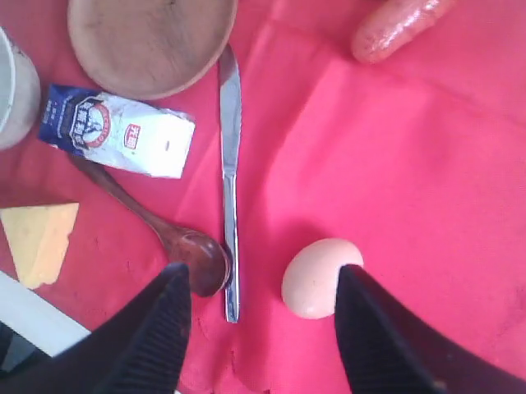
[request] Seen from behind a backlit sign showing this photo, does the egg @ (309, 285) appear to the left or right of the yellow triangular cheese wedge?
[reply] Left
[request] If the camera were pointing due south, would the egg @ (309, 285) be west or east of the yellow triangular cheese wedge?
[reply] West
